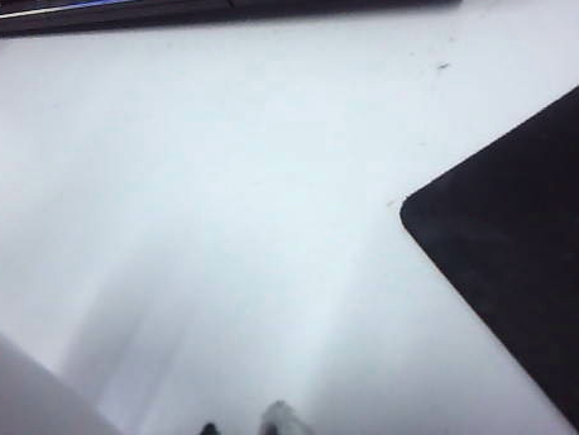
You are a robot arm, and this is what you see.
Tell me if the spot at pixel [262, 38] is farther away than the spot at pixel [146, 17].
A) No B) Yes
A)
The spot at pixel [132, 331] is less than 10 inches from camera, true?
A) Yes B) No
A)
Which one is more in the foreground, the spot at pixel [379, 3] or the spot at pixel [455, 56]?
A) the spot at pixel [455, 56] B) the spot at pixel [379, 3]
A)
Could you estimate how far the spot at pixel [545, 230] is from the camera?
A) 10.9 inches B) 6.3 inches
B)
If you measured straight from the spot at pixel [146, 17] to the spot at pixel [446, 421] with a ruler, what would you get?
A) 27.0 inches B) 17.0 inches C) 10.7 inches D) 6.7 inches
C)
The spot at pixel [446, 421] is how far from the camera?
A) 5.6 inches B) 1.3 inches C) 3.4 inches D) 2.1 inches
A)
